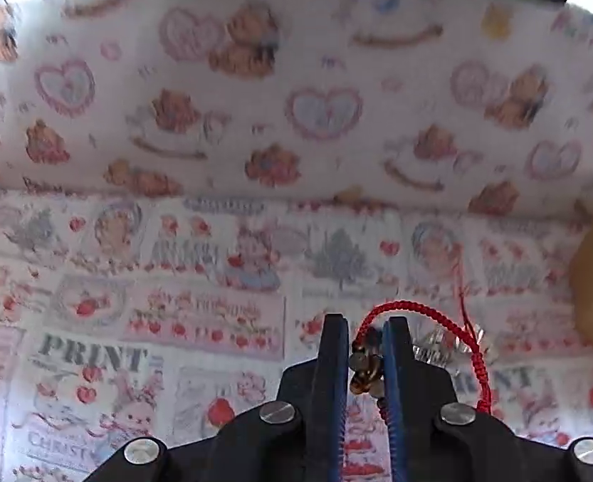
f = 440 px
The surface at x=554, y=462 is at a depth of sixty-four millimetres.
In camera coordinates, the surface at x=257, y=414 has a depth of eighty-two millimetres.
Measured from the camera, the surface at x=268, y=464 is seventy-two millimetres away.
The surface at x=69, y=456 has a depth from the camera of one hundred forty-four millimetres.
